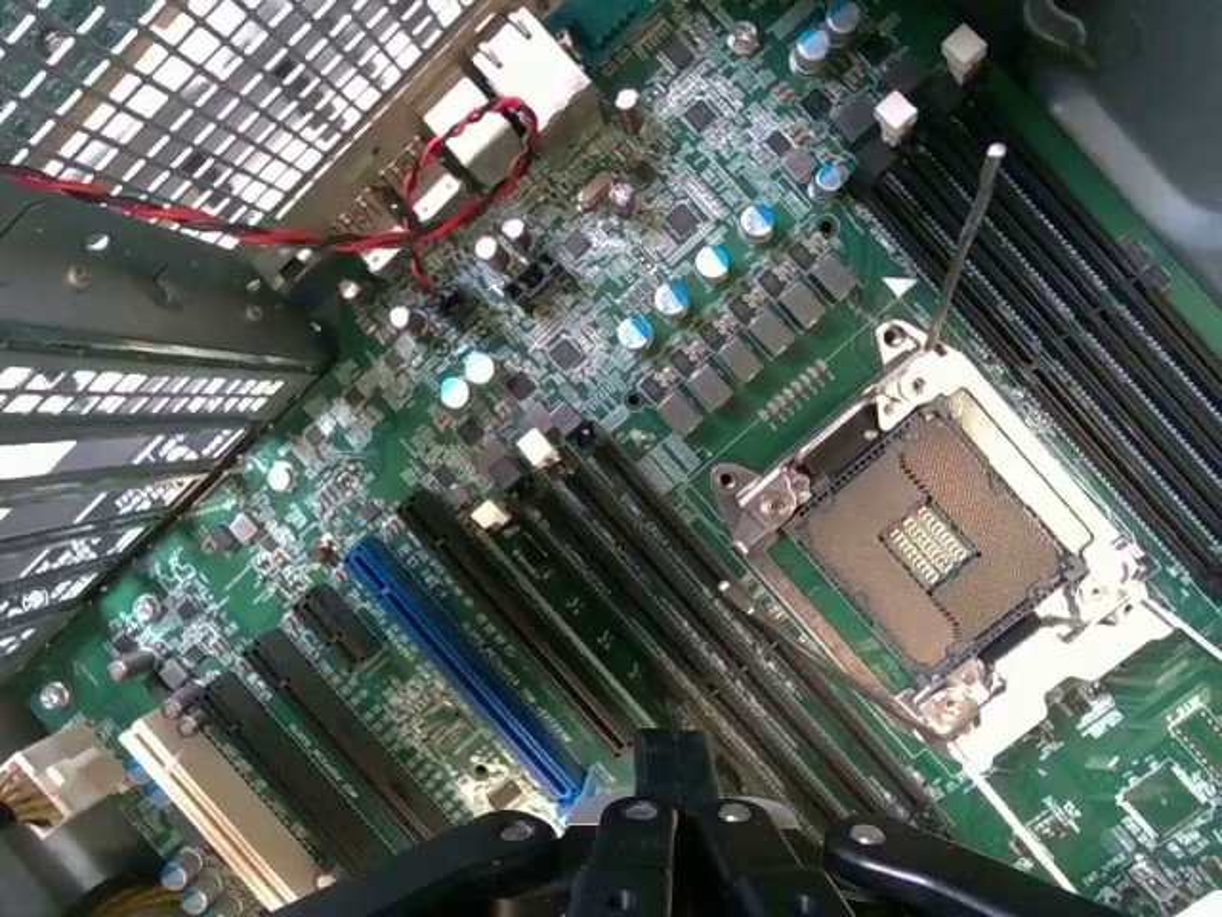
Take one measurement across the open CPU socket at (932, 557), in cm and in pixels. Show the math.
Physical size ~ 6.4 cm
Edges: (865, 619), (1050, 451)
Apparent size = sqrt((1050 - 865)**2 + (619 - 451)**2) = 250 px
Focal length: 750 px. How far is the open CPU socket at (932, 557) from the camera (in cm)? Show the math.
Distance from the camera = focal length * physical size / apparent size = 750 * 6.4 / 250 = 19.2 cm
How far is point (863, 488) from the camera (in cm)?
19.6
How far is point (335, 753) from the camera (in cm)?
21.8
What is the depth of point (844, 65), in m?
0.19
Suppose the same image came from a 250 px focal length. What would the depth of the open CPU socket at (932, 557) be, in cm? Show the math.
Distance from the camera = focal length * physical size / apparent size = 250 * 6.4 / 250 = 6.4 cm
